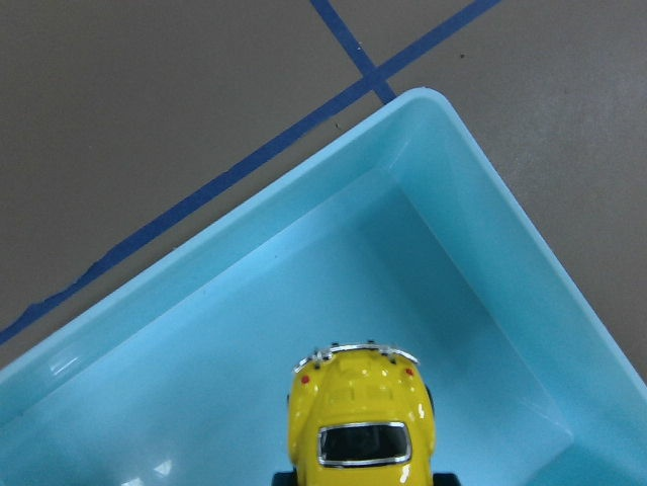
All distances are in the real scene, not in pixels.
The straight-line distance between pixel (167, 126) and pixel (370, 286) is 7 inches.
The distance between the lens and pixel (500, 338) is 12 inches.
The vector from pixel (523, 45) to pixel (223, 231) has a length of 10 inches.
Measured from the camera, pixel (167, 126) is 12 inches away.
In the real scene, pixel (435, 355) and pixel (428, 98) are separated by 7 inches, point to point.
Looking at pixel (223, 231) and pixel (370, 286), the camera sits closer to pixel (223, 231).
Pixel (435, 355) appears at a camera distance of 12 inches.
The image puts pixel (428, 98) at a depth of 8 inches.
